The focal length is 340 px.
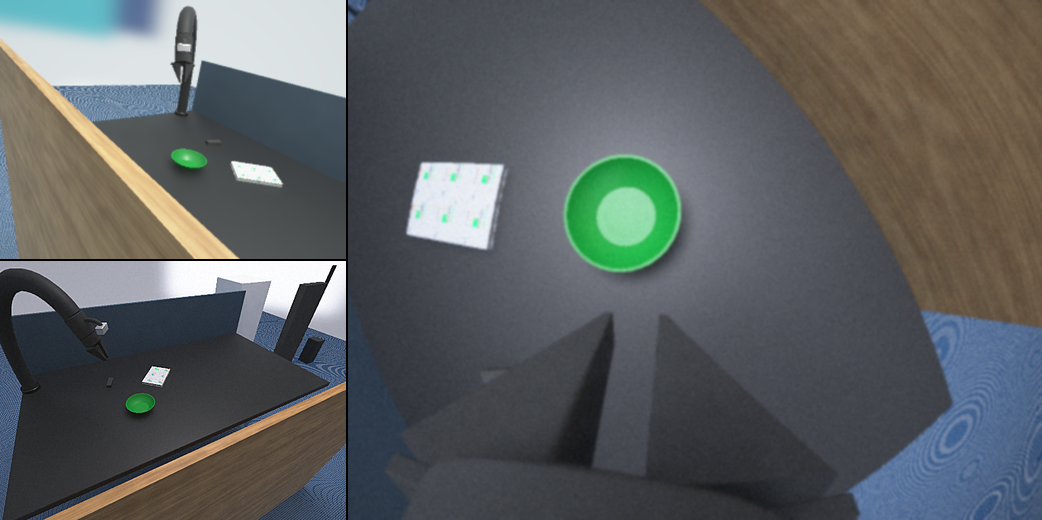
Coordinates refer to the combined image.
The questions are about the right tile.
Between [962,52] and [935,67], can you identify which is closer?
[962,52]

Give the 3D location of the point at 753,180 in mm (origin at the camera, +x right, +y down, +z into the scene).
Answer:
(75, -102, 416)

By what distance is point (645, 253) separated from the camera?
1.283 ft

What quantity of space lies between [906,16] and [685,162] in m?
0.419

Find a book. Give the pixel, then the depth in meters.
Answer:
(458, 202), 0.393 meters

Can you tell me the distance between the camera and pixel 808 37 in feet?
1.877

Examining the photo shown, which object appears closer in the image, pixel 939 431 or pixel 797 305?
pixel 797 305

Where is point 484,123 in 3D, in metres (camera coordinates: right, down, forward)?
(-0.318, -0.213, 0.413)

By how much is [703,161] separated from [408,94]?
0.577m

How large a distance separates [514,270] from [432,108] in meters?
0.350

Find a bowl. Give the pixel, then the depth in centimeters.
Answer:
(621, 212), 40.7 centimeters

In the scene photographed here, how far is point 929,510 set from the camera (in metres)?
1.260

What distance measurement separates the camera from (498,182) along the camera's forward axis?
395 mm

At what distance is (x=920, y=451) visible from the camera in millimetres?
1276

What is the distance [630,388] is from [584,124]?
1.176ft

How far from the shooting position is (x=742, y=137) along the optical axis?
0.418 meters

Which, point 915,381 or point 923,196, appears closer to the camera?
point 915,381

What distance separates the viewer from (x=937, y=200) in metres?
0.534

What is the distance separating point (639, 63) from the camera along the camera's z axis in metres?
0.420
